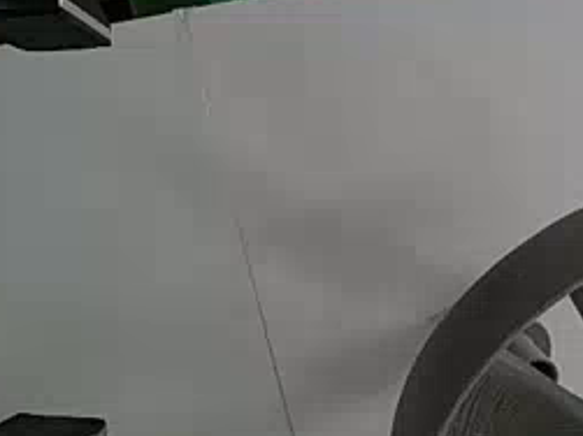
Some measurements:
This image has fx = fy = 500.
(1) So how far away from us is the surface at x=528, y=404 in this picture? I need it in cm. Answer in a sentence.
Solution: The distance between the lens and the surface at x=528, y=404 is 22.9 centimetres.
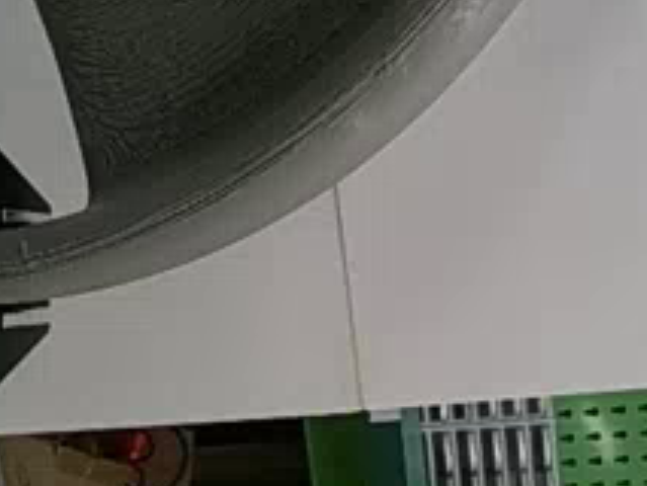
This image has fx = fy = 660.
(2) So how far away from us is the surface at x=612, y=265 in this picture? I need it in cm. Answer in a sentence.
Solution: The distance between the lens and the surface at x=612, y=265 is 39.6 centimetres.
